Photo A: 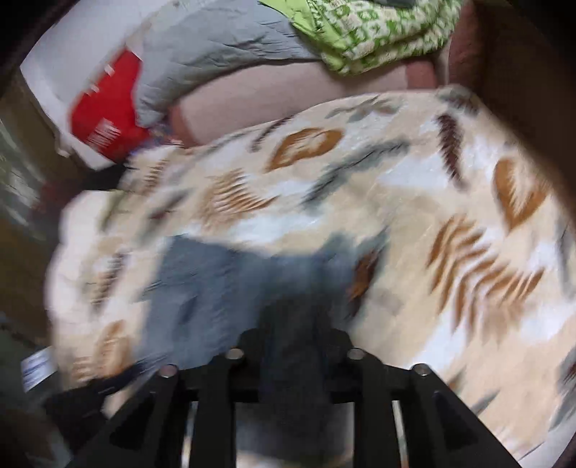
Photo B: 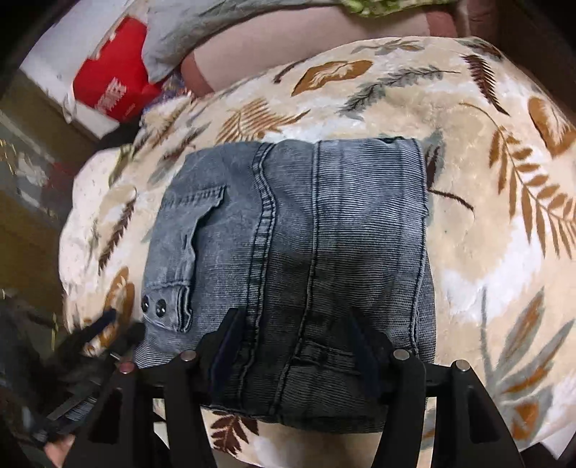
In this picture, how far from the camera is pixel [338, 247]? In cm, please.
11.7 centimetres
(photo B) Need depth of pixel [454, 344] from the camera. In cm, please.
9.7 centimetres
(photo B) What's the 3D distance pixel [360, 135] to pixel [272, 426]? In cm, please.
25.9 centimetres
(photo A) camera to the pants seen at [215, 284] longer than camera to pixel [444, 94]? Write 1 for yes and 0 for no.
0
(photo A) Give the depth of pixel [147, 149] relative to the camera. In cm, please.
58.7 centimetres
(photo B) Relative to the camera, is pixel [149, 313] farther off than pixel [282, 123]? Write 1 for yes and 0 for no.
0
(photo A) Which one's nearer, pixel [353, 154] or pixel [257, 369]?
pixel [257, 369]
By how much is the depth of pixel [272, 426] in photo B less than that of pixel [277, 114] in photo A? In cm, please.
37.3 centimetres
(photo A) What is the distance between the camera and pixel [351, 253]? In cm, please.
22.5 centimetres
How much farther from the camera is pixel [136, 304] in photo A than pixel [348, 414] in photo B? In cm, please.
20.7 centimetres
